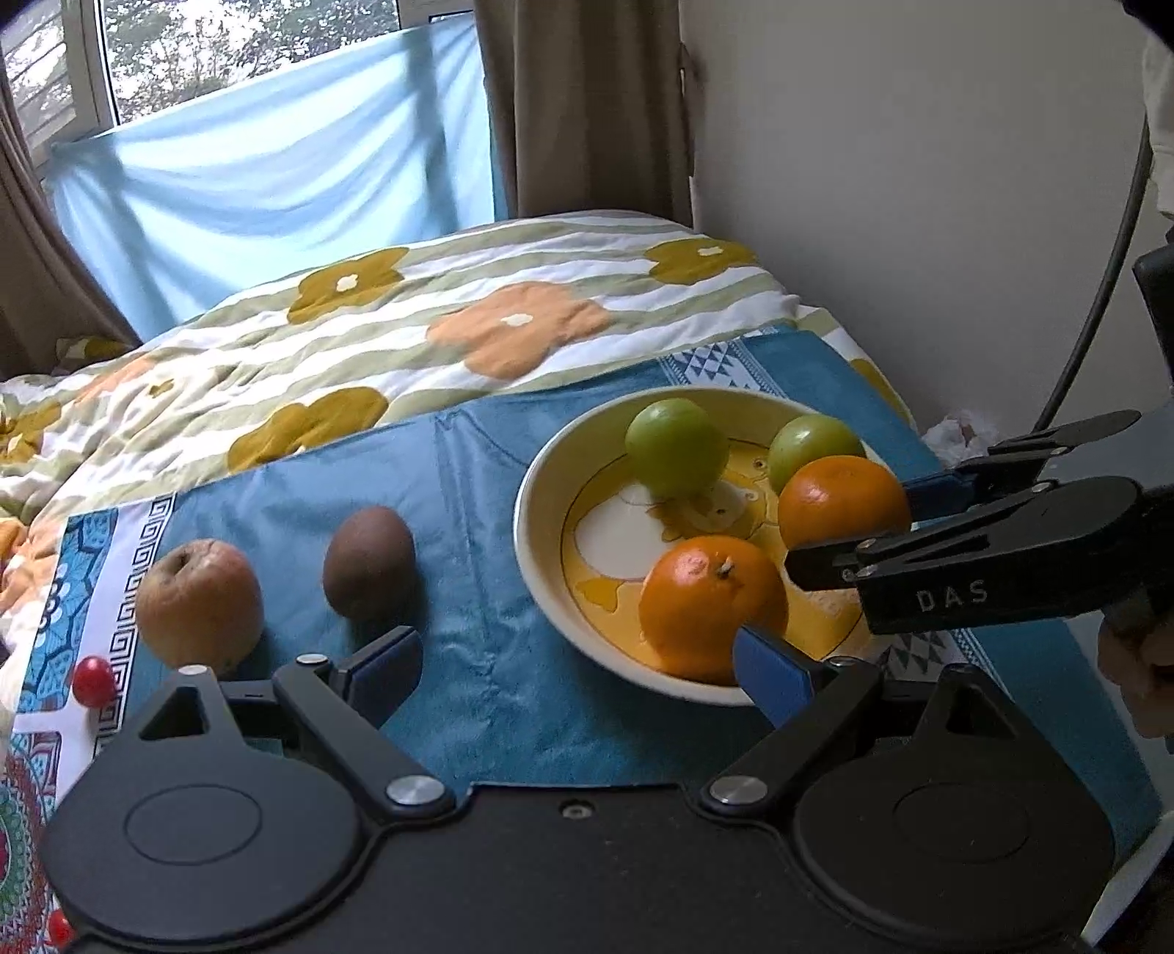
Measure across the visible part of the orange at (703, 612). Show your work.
Physical size: about 5.7 cm
Edge pixels: (660, 658), (762, 550)
Apparent size = sqrt((762 - 660)^2 + (658 - 550)^2) = 149 px
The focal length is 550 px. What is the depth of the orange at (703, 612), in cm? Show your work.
Depth = focal length * physical size / apparent size = 550 * 5.7 / 149 = 21.0 cm
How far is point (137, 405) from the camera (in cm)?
77.0
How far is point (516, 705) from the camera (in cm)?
22.0
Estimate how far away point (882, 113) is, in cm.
61.9
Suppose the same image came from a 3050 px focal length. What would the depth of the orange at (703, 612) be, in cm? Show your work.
Depth = focal length * physical size / apparent size = 3050 * 5.7 / 149 = 116.7 cm
